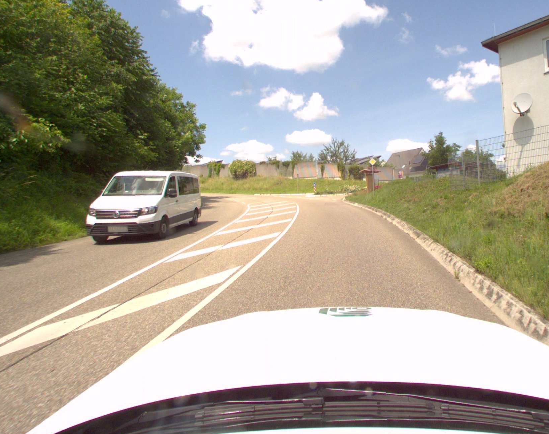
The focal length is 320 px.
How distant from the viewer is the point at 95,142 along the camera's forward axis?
1849 centimetres

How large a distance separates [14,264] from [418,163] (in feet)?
252

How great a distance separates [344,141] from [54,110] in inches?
2182

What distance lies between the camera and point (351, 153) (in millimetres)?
62919

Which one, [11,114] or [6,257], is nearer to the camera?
[6,257]

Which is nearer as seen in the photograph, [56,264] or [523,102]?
[56,264]

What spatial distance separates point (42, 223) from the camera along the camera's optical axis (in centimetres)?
1309

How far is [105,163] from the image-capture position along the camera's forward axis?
19.0m

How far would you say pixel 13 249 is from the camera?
36.7ft

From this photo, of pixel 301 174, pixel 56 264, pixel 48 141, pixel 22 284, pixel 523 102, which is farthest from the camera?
pixel 301 174

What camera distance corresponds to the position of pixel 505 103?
35.1ft

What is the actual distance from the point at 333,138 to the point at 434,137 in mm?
27976

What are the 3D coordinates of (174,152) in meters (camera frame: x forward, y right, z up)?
(30.56, -8.40, 5.68)

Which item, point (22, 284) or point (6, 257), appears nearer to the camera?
point (22, 284)

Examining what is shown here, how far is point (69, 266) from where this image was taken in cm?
833

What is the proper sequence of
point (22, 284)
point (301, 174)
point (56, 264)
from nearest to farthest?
1. point (22, 284)
2. point (56, 264)
3. point (301, 174)

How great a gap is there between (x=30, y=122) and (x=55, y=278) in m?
10.2

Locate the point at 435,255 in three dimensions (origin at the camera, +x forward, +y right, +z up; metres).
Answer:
(6.44, 3.45, -0.83)

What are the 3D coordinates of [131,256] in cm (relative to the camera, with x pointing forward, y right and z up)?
(902, -335, -90)

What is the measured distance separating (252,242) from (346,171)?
171ft

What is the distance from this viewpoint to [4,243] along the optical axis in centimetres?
1108

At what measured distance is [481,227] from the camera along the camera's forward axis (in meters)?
6.57

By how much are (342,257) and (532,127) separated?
9234 mm
